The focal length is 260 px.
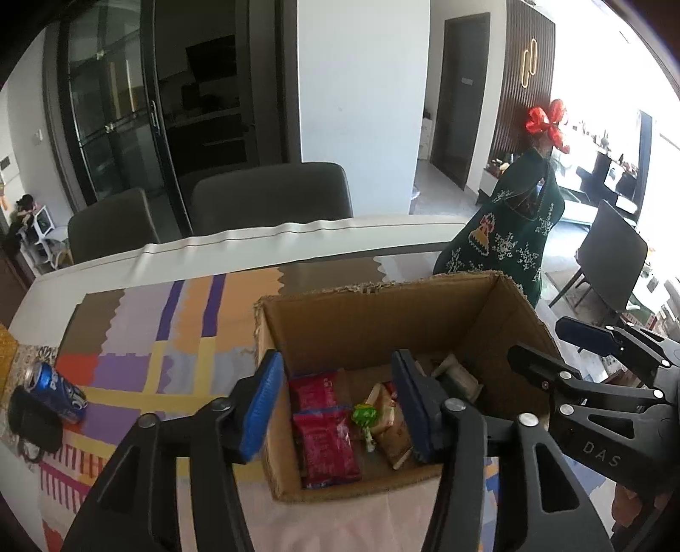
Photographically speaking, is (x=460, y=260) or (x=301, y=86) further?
(x=301, y=86)

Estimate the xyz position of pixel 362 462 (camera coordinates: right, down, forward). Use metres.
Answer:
(0.027, 0.180, 0.228)

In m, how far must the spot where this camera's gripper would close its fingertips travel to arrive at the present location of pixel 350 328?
0.111

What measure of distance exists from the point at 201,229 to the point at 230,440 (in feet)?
1.919

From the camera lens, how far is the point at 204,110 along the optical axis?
2386 millimetres

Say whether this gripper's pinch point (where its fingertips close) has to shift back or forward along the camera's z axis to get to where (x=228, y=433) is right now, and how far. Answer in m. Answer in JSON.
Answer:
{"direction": "back", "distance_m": 0.064}

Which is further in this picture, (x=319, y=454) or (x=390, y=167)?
(x=390, y=167)

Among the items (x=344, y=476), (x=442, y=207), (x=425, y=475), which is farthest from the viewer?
(x=442, y=207)

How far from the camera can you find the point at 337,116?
1.019m

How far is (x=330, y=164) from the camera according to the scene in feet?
1.812

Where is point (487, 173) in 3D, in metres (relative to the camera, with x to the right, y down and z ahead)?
(1.394, -1.072, 1.954)

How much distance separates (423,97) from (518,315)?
1.249m

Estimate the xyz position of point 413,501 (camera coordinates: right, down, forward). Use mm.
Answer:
(82, 226, 200)

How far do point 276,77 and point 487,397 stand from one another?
4.534ft

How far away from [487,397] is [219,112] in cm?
332.3

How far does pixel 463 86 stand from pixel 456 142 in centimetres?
75.8

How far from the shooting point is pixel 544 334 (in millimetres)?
174

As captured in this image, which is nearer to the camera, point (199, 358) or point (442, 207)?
point (199, 358)

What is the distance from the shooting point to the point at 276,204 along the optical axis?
0.558 metres

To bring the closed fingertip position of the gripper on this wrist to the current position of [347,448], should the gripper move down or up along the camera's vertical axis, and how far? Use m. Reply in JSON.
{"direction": "down", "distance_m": 0.117}

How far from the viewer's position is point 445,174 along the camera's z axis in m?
2.833

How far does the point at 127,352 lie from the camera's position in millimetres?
316

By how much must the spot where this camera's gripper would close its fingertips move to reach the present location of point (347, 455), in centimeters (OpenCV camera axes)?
(1.1, 12.3, 8.1)

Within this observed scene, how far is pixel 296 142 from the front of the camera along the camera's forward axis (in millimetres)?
1078

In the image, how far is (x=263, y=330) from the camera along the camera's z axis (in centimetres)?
18.4

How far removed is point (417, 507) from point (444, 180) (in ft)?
10.191

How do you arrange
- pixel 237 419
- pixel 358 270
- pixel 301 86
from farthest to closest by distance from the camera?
pixel 301 86 > pixel 358 270 > pixel 237 419
